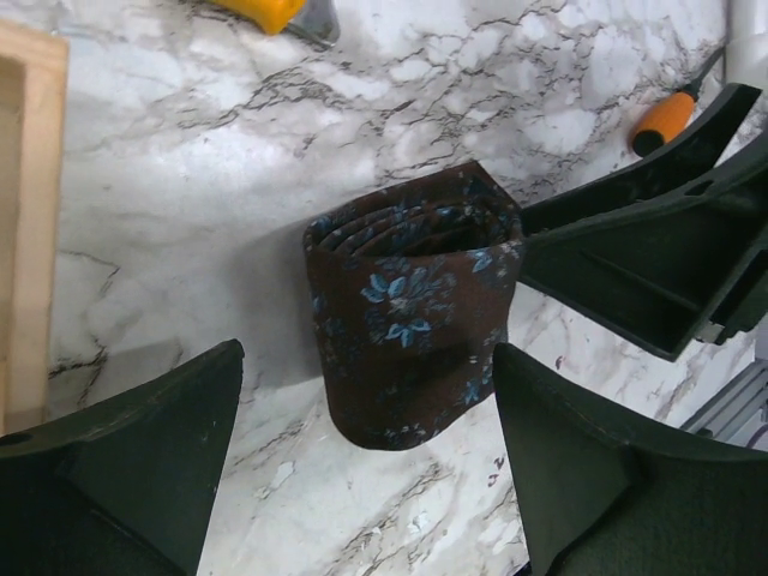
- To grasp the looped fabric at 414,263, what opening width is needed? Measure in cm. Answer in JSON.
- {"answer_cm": 6.9}
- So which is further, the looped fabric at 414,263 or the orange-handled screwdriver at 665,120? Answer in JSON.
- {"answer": "orange-handled screwdriver"}
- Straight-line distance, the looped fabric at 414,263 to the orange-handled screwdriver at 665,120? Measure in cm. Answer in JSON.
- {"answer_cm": 28.9}
